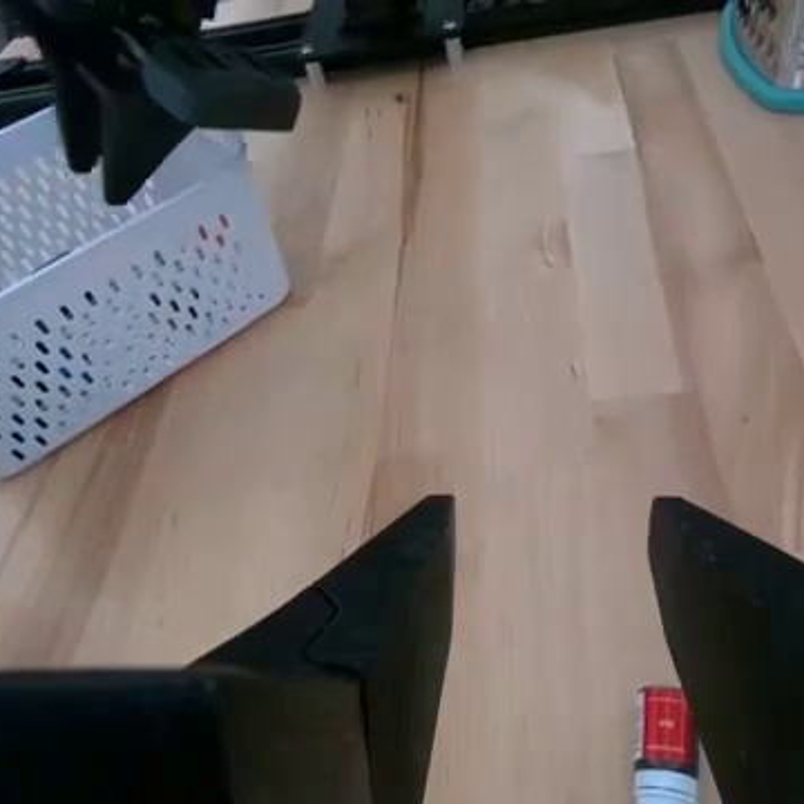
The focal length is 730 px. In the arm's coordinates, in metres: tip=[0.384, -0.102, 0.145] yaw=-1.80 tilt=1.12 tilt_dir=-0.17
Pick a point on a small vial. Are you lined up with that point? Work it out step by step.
Small vial: at (662, 740)
Going straight down, the gripper lands: below the picture
Gap right in the picture ≈ 0.023 m
Gap up in the picture ≈ 0.015 m
Picture right, in the arm's axes = (cos(yaw), sin(yaw)) = (cos(-1.80), sin(-1.80)) = (-0.227, -0.974)
Picture up, in the arm's axes = (-sin(yaw), cos(yaw)) = (0.974, -0.227)
Move = gap right * picture right + gap up * picture up = 0.023 * (-0.227, -0.974) + 0.015 * (0.974, -0.227) = (0.009, -0.026) m
Target = tip + move = (0.384, -0.102) + (0.009, -0.026) = (0.393, -0.128) m
Distance to move = sqrt(0.009^2 + (-0.026)^2) = 0.028 m
Lined up (within 0.02 m)? 0.028 >= 0.02, so no
